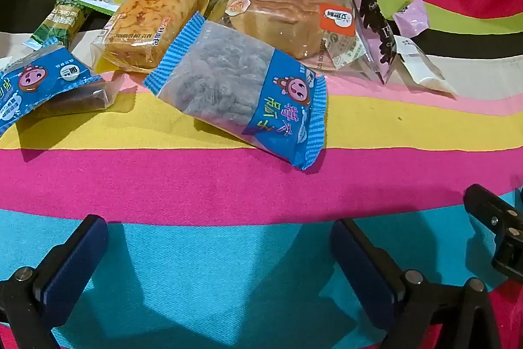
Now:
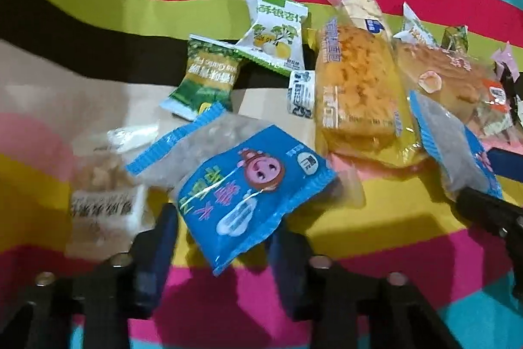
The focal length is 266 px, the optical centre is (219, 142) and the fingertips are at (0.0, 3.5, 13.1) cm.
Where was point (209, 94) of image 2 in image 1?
[54, 34]
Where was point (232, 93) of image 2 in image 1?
[75, 34]
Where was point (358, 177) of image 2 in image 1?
[136, 90]
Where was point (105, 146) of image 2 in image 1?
out of view
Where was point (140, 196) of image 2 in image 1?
out of view
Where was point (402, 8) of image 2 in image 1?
out of view
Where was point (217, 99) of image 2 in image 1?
[57, 36]
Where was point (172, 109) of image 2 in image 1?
[30, 47]
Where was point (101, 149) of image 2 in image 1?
out of view
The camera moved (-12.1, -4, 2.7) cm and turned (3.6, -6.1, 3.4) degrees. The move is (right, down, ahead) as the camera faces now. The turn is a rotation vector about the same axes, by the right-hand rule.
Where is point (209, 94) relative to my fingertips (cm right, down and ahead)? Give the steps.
In image 1: (54, 34)
Lens distortion: too large to triangulate
Estimated depth ≈ 17.6 cm
Right of the camera = (x - centre x) · depth / focal length = (209 - 219) · 17.6 / 266 = -0.7 cm
Down from the camera = (y - centre y) · depth / focal length = (94 - 142) · 17.6 / 266 = -3.2 cm
From the fingertips = (right, down, depth) - fingertips = (-0.7, -3.2, 17.6) - (0.0, 3.5, 13.1) = (-0.7, -6.7, 4.5) cm
Would closing now pinch that exact spot? no
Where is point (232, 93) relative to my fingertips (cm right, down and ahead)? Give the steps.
In image 1: (75, 34)
Lens distortion: too large to triangulate
Estimated depth ≈ 19.0 cm
Right of the camera = (x - centre x) · depth / focal length = (232 - 219) · 19.0 / 266 = 0.9 cm
Down from the camera = (y - centre y) · depth / focal length = (93 - 142) · 19.0 / 266 = -3.5 cm
From the fingertips = (right, down, depth) - fingertips = (0.9, -3.5, 19.0) - (0.0, 3.5, 13.1) = (0.9, -7.0, 5.9) cm
Would closing now pinch that exact spot? no
